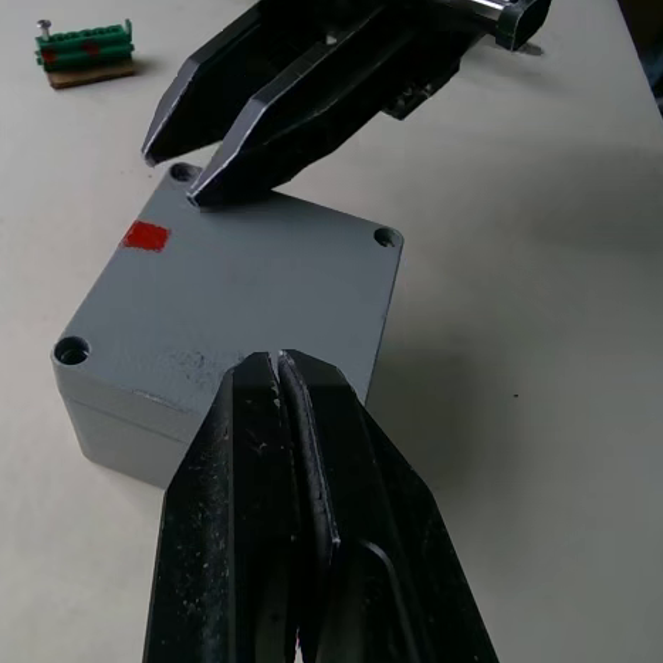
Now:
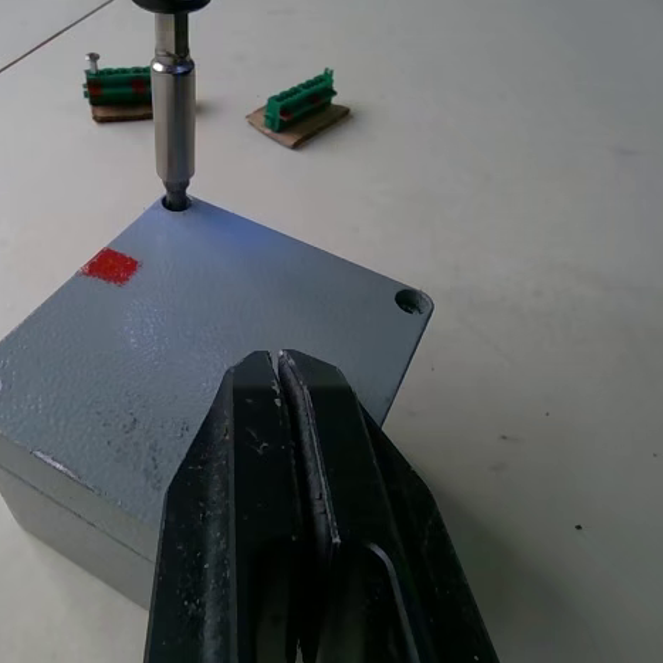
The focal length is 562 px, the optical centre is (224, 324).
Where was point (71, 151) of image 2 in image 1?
[38, 121]
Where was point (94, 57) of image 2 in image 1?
[45, 24]
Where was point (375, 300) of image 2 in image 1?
[357, 241]
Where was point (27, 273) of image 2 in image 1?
[31, 245]
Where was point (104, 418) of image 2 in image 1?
[178, 359]
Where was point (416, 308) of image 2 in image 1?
[390, 242]
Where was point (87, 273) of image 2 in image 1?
[128, 244]
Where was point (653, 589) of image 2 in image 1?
[569, 430]
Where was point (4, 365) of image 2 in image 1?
[88, 329]
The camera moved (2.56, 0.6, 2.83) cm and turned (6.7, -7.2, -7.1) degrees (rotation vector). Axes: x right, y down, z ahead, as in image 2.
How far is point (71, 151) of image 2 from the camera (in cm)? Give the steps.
Match in image 1: (38, 121)
Lens distortion: small
Without the rotation = (38, 121) rotated by (-6.7, 7.2, 7.1) degrees = (139, 182)
Shift in x = 139 - 71 = 68 px
Pixels from centre = 139 - 224 = -85 px
Depth = (focal length * move right - pixels from centre * move ahead) / shift = (562 * 2.56 - (-85) * 2.83) / 68 = (1438.72 - (-240.55)) / 68 = 1679.27 / 68 = 24.7 cm
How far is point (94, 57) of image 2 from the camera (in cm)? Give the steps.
Match in image 1: (45, 24)
Lens distortion: small
Without the rotation = (45, 24) rotated by (-6.7, 7.2, 7.1) degrees = (158, 97)
Shift in x = 158 - 94 = 64 px
Pixels from centre = 158 - 224 = -66 px
Depth = (focal length * move right - pixels from centre * move ahead) / shift = (562 * 2.56 - (-66) * 2.83) / 64 = (1438.72 - (-186.78)) / 64 = 1625.5 / 64 = 25.4 cm
